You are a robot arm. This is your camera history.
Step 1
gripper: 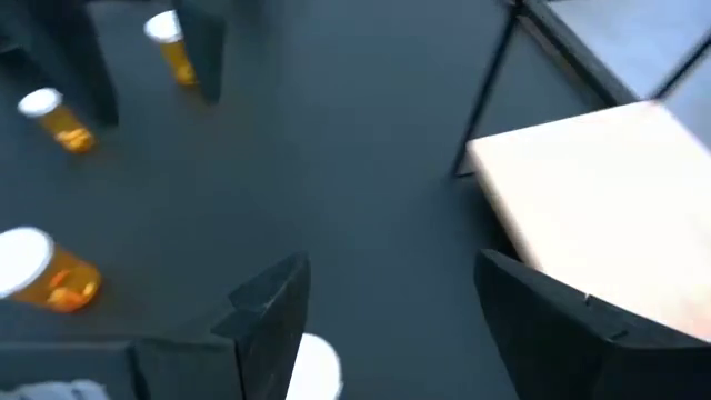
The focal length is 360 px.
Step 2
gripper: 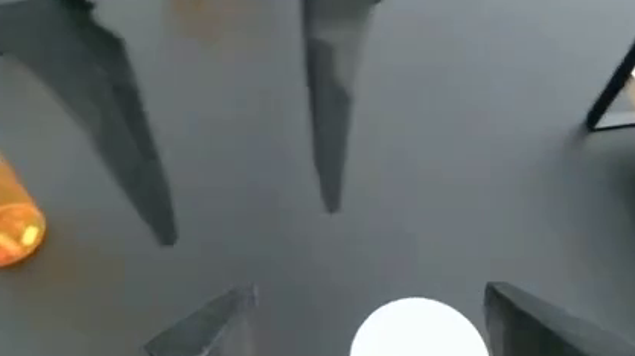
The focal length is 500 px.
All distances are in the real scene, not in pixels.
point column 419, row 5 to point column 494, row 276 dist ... 9.4 in
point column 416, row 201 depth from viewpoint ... 11.0 in
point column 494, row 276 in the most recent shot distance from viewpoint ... 9.8 in
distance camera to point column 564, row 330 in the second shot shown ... 3.0 in
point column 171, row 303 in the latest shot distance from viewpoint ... 9.3 in
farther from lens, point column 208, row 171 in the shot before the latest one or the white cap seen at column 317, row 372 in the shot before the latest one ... point column 208, row 171 in the shot before the latest one
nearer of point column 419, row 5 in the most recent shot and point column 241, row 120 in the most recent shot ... point column 241, row 120 in the most recent shot
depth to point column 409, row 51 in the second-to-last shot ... 17.9 in
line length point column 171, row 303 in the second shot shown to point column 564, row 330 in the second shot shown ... 7.8 in
